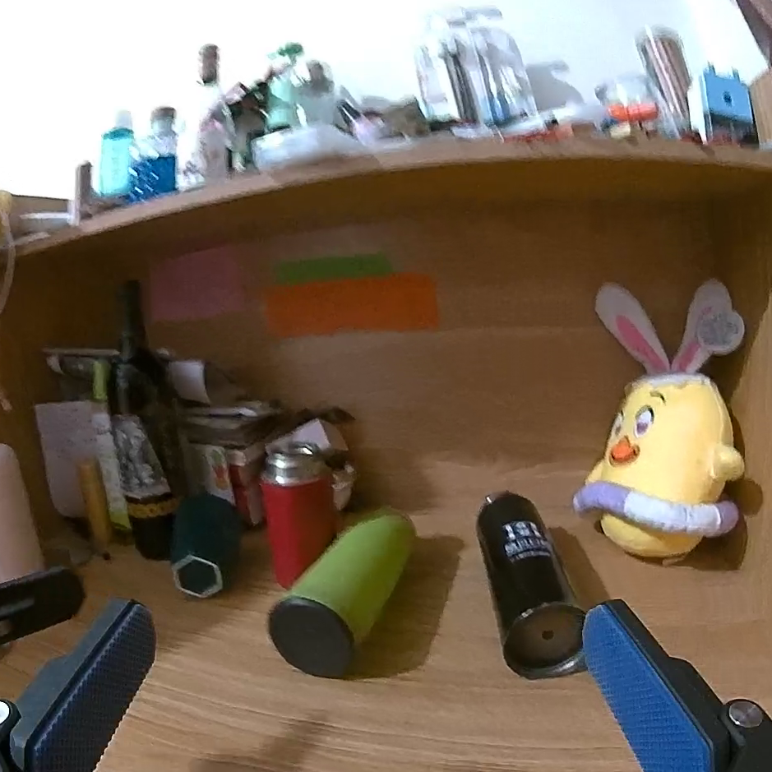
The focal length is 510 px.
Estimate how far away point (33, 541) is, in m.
0.437
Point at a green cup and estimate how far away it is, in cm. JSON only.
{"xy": [320, 623], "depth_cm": 31.7}
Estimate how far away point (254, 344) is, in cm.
61.5
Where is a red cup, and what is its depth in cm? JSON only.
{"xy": [297, 478], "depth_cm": 40.8}
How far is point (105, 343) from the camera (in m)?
0.640
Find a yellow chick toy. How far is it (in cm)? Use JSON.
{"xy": [667, 464], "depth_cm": 38.1}
